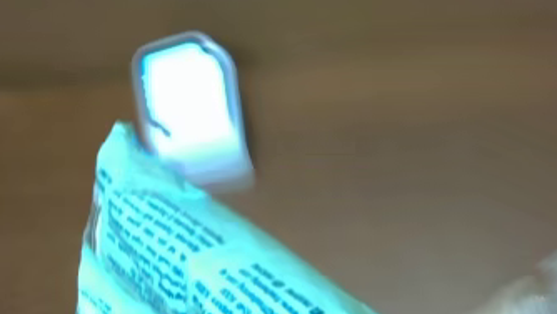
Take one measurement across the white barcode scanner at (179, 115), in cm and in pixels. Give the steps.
Actual size ~ 10.3 cm
Edges: (140, 122), (239, 105)
Size in the image = sqrt((239 - 140)**2 + (122 - 105)**2) = 100 px
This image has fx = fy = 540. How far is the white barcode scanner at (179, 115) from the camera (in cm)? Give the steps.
Distance from the camera = focal length * actual size / size in the image = 540 * 10.3 / 100 = 55.6 cm
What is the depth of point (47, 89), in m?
0.722
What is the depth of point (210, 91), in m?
0.541
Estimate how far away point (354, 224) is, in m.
0.514
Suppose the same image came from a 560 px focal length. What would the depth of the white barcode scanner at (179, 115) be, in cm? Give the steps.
Distance from the camera = focal length * actual size / size in the image = 560 * 10.3 / 100 = 57.7 cm
